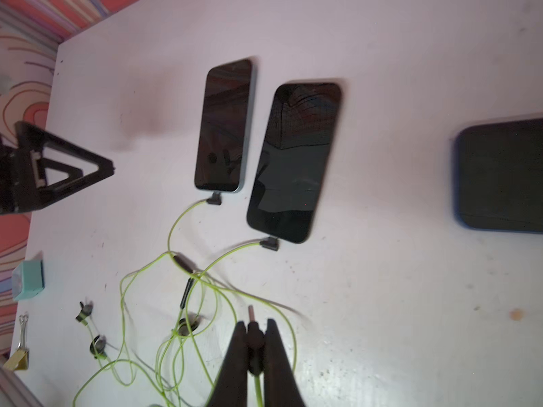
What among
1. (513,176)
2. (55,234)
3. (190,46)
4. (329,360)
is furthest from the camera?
(55,234)

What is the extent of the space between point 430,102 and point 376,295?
0.510 ft

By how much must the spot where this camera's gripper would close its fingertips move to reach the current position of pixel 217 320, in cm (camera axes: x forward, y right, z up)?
(16.3, -5.7, -7.4)

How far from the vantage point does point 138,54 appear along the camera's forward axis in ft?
1.25

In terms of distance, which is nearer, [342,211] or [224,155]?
[342,211]

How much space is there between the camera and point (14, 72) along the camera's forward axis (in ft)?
1.64

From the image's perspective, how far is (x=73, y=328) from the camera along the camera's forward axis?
14.87 inches

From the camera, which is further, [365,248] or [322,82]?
[322,82]

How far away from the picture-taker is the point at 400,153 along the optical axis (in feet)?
0.66

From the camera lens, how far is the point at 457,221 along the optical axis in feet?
0.59

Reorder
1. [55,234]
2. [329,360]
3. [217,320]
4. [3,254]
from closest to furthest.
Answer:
[329,360] < [217,320] < [55,234] < [3,254]

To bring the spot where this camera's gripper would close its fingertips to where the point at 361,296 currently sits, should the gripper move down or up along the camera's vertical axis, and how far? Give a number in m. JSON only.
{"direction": "down", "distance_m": 0.024}

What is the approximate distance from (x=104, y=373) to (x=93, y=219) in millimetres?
229

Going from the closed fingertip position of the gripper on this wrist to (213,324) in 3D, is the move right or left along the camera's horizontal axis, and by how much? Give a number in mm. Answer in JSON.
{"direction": "left", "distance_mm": 63}

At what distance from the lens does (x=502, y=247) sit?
170 millimetres

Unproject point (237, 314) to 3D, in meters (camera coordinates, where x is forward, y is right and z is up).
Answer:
(0.249, -0.038, -0.114)

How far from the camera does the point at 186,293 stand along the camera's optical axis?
0.28 m

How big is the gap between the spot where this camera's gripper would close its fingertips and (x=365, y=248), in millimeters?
140

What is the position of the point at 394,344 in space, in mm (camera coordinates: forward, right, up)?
(188, 97, -105)

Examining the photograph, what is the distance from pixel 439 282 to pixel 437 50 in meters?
0.17

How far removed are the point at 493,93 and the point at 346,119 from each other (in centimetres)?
10.3

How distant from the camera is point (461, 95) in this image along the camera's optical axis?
7.41 inches

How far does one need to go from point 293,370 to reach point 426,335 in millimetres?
117

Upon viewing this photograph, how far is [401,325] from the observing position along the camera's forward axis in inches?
7.38

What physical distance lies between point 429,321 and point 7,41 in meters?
0.90

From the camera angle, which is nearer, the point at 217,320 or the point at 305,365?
the point at 305,365

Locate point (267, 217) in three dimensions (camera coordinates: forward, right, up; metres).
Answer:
(0.241, -0.005, -0.014)
